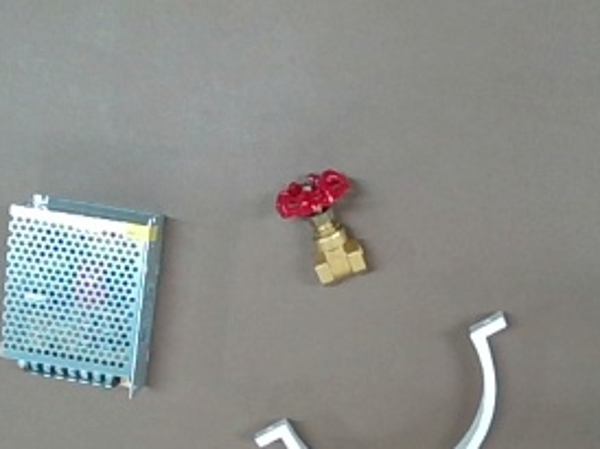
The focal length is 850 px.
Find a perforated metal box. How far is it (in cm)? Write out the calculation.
Pixel: (79, 261)
Edges: (67, 376), (88, 204)
Size in pixels = √((88 − 67)² + (376 − 204)²) = 173 px
Physical size ≈ 12.3 cm
Distance = focal length × physical size / size in pixels = 850 × 12.3 / 173 = 60.4 cm
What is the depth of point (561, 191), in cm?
59.0
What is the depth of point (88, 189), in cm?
61.4
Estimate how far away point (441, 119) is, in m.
0.586
